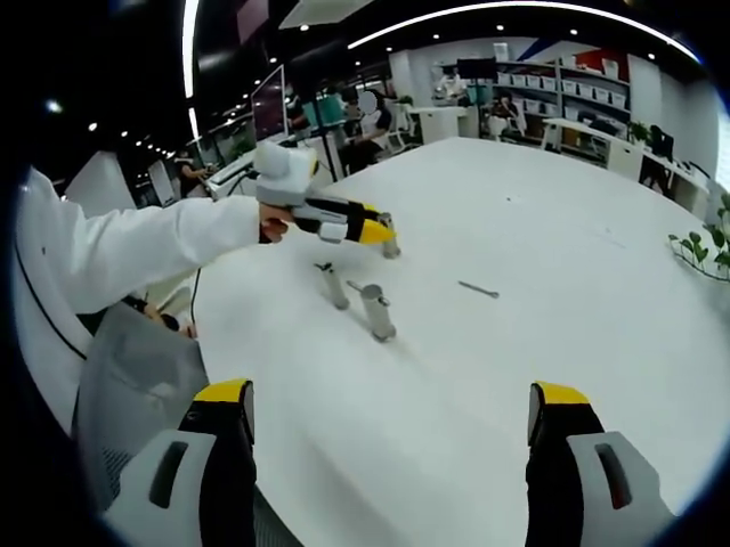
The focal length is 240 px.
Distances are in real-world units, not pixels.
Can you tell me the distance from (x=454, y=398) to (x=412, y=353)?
0.205 ft

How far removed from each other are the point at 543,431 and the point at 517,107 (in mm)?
4821

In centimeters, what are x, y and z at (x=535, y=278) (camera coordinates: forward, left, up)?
(26.2, -19.8, 0.1)

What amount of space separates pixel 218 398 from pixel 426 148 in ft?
3.174

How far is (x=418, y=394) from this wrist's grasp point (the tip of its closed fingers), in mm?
87

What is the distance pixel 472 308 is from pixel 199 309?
1.484 feet

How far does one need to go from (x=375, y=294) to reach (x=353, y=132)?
249.8 cm

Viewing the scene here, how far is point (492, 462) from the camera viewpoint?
13.4 cm

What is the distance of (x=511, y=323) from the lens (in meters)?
0.227

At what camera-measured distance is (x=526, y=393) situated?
0.555 feet

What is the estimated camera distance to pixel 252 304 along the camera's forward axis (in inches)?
13.20

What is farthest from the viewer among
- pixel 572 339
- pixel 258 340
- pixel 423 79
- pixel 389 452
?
pixel 423 79

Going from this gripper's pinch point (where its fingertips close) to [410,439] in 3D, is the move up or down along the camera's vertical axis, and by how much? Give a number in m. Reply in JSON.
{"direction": "down", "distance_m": 0.069}

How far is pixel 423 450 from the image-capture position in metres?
0.157

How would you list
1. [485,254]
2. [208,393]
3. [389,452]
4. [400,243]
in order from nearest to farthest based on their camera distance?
1. [208,393]
2. [389,452]
3. [485,254]
4. [400,243]

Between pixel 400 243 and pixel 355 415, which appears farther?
pixel 400 243

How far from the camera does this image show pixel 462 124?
117.45 inches

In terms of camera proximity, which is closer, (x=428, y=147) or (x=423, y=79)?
(x=428, y=147)

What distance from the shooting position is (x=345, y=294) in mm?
290

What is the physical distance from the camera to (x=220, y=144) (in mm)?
3524

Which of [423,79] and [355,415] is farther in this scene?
[423,79]

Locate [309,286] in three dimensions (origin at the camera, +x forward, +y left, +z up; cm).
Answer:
(33.9, 10.0, -1.0)

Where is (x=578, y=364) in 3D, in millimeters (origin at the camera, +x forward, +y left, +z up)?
(169, -197, -84)

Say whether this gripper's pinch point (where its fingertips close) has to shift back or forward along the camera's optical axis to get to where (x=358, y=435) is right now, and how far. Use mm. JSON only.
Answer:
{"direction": "forward", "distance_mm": 51}

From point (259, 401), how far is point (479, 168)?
27.77 inches

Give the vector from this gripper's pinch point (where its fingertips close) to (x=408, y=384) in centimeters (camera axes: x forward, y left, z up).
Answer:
(8.0, -2.3, -3.4)

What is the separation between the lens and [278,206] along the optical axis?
269mm
